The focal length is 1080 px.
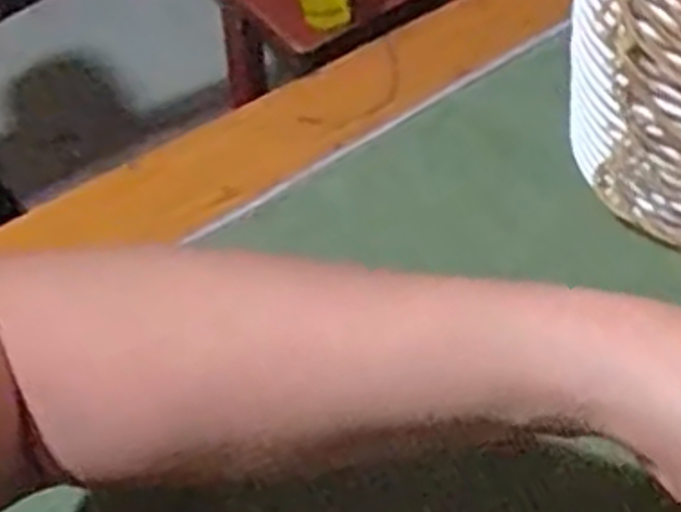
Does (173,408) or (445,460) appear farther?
(445,460)

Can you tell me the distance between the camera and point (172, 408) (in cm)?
31.1

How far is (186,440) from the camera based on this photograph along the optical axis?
1.036 ft

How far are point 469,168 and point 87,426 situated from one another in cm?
29.6

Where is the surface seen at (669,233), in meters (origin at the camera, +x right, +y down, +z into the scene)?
(0.154, -0.010, 0.494)

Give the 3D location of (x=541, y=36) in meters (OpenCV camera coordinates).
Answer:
(0.111, -0.122, 0.591)

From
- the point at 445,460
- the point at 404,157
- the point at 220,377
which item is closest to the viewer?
the point at 220,377

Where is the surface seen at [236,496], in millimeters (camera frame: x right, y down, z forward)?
(-40, 97, 457)

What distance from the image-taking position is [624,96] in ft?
1.475

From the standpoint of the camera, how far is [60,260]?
0.348 m

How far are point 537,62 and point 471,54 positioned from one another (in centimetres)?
4.2

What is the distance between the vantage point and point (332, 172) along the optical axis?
21.93 inches

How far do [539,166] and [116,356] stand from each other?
29.8 cm

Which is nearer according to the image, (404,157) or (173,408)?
(173,408)

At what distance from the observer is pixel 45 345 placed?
1.071 feet

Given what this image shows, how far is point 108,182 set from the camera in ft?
1.907

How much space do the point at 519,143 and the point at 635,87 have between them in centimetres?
11.9

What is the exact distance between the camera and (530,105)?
566 millimetres

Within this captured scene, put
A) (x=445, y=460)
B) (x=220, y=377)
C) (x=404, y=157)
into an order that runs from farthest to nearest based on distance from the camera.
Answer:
(x=404, y=157), (x=445, y=460), (x=220, y=377)

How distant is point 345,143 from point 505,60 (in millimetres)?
101

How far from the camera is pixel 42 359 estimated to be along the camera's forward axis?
0.325 metres

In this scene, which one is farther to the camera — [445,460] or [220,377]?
[445,460]

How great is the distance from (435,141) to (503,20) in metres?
0.105
